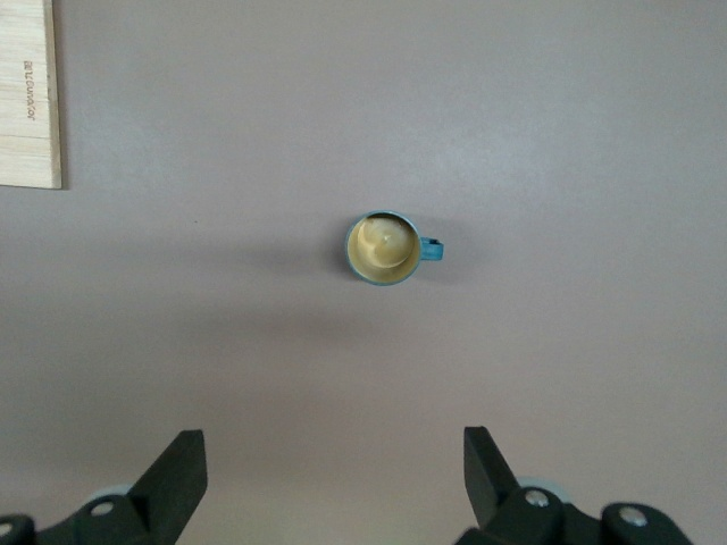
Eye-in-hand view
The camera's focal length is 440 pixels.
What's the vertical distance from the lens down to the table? 22.1 inches.
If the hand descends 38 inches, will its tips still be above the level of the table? No.
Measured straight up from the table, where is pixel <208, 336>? 0.0 inches.
